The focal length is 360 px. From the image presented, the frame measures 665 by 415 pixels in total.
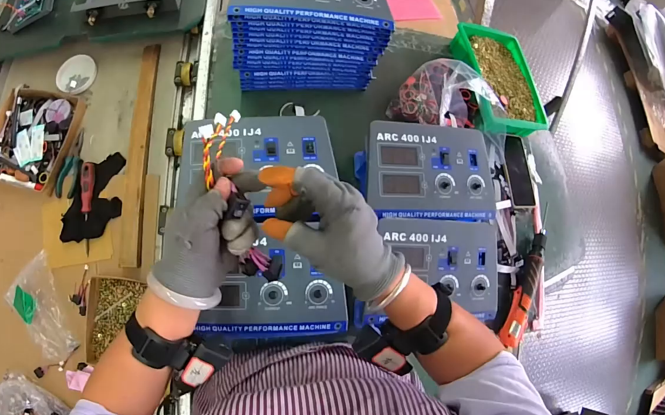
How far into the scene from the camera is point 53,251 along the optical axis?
21.27 inches

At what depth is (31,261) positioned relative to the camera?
0.527 metres

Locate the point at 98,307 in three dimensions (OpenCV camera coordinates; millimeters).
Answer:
(-416, 184, 535)

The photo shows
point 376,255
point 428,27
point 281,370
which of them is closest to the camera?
point 376,255

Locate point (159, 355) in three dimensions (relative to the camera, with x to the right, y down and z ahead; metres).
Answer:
(-0.152, 0.137, 0.281)

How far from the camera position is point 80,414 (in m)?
0.238

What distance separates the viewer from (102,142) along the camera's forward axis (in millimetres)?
618

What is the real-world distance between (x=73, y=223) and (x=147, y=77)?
343 mm

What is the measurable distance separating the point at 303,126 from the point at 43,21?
2.308ft

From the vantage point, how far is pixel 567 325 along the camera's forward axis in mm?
1592

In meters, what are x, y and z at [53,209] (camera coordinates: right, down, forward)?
(-0.548, -0.002, 0.562)

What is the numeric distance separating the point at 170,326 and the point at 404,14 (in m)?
0.809

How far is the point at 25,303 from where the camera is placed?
496 millimetres

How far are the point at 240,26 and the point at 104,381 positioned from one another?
0.478 m

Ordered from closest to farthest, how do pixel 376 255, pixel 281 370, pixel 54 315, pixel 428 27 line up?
pixel 376 255 < pixel 281 370 < pixel 54 315 < pixel 428 27

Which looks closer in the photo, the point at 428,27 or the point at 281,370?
the point at 281,370

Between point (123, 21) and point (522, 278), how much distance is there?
963 millimetres

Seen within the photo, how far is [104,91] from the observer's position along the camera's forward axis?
0.642 meters

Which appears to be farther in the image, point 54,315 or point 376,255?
point 54,315

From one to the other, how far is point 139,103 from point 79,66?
21.6 cm

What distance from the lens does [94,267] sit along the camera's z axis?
22.17 inches

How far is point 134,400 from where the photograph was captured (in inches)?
10.99
